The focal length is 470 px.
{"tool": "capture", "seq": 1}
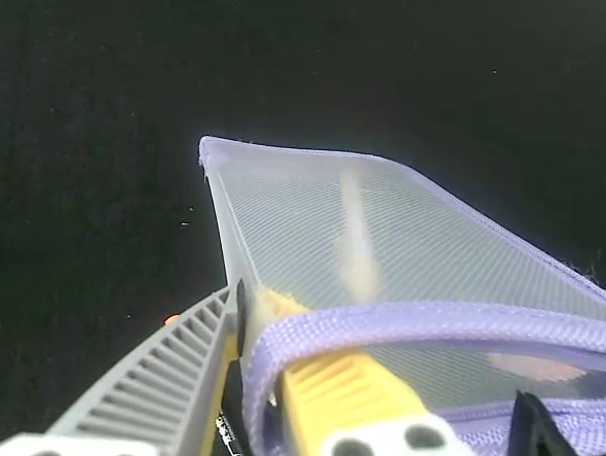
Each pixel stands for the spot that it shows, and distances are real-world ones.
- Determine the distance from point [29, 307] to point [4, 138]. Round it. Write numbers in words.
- ten centimetres
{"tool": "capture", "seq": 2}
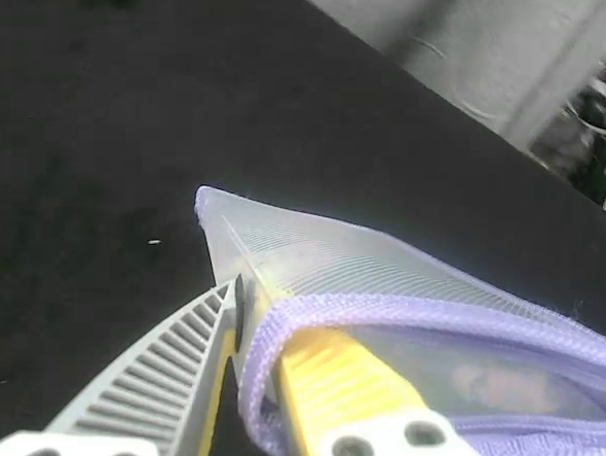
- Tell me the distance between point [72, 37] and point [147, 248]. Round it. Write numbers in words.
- seventeen centimetres
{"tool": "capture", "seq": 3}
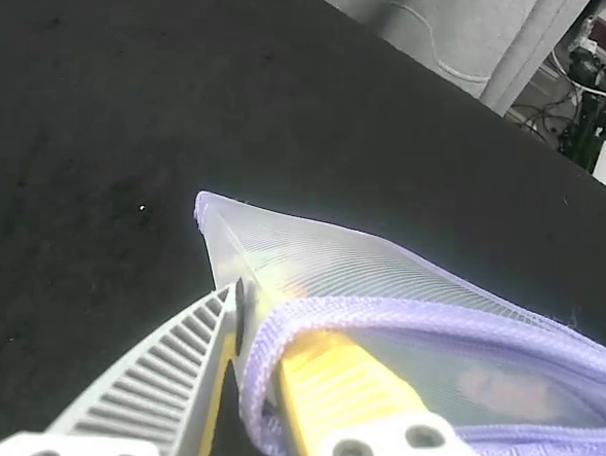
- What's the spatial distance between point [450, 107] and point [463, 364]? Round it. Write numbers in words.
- thirty centimetres
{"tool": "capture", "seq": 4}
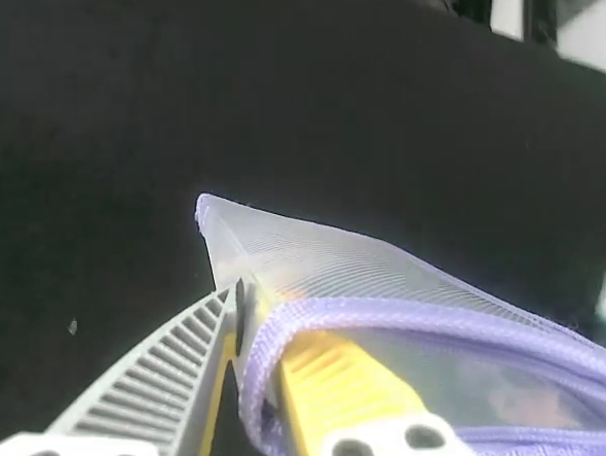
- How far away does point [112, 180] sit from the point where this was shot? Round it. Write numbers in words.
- thirty-two centimetres
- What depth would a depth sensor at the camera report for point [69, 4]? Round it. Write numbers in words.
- thirty-four centimetres
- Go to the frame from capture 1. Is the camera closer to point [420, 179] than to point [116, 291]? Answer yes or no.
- no
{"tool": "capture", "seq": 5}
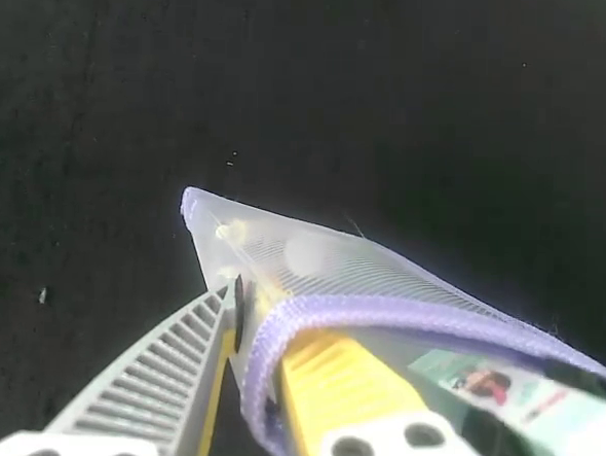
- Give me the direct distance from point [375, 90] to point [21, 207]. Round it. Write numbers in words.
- twenty-five centimetres
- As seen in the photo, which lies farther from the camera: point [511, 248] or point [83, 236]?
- point [511, 248]
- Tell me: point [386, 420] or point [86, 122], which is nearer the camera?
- point [386, 420]
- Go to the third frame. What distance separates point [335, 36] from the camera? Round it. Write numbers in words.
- forty centimetres
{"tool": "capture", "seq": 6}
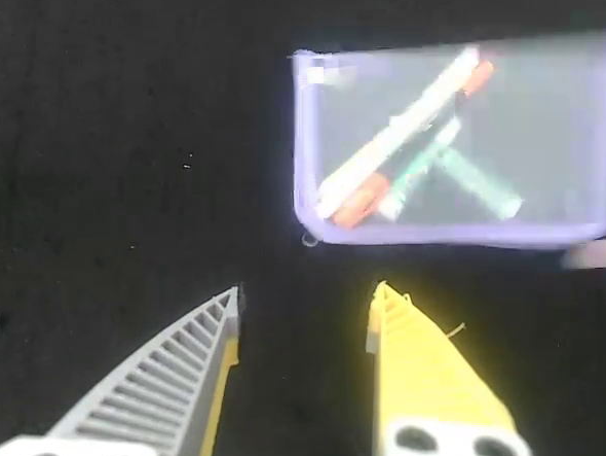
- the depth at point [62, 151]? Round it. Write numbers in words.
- twenty-seven centimetres
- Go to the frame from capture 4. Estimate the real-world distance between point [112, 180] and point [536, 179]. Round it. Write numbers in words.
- thirty-three centimetres
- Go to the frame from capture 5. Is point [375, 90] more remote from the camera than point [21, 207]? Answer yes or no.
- yes
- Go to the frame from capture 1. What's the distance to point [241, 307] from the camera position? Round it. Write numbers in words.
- thirteen centimetres
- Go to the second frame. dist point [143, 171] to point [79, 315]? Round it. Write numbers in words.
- ten centimetres
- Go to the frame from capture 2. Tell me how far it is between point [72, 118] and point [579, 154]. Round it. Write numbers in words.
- one hundred ninety-one centimetres
